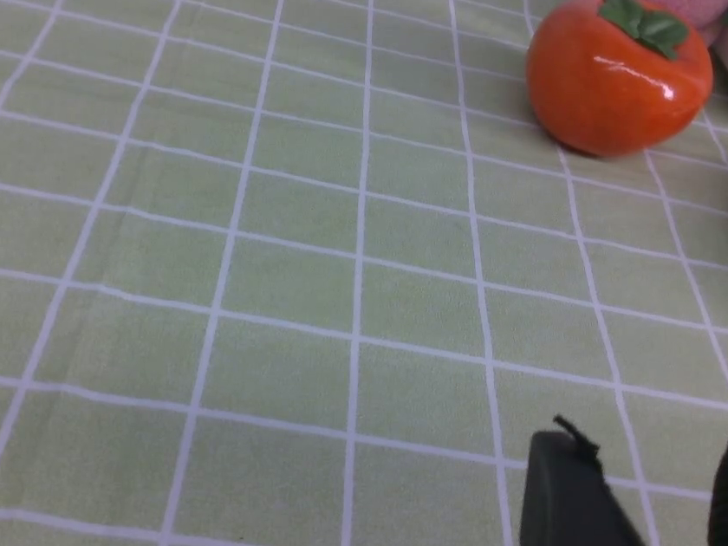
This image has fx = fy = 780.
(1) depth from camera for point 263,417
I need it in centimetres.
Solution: 22.5 cm.
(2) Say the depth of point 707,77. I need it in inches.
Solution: 13.7 in.
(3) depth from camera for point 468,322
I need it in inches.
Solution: 10.8 in.
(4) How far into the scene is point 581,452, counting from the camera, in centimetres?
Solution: 10.6 cm.
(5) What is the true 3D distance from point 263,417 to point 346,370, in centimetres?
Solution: 3.3 cm.
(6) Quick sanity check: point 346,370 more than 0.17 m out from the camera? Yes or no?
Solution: Yes.
